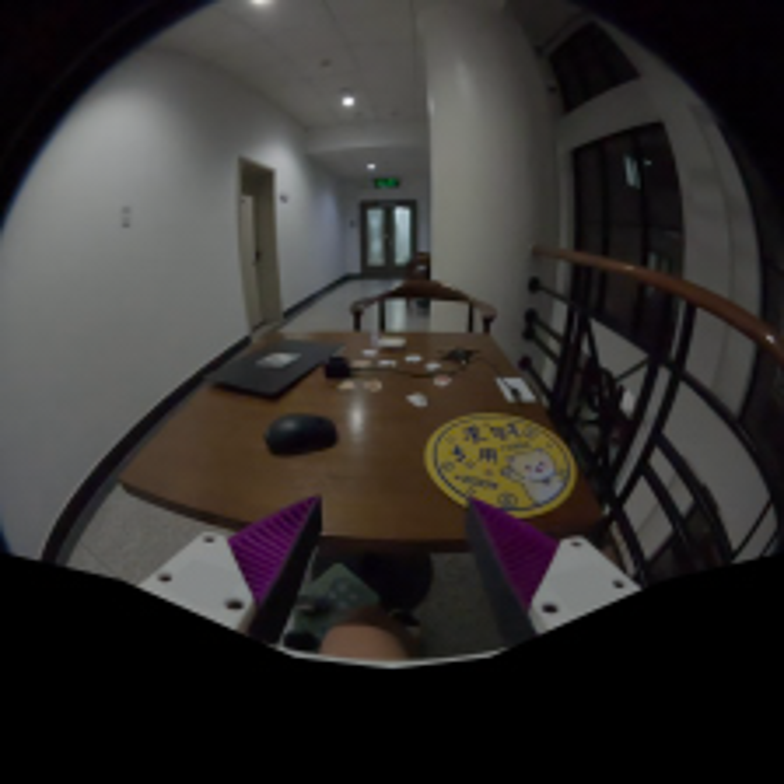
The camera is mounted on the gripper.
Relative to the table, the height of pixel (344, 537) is 0.0 cm.
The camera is 27.5 cm above the table.
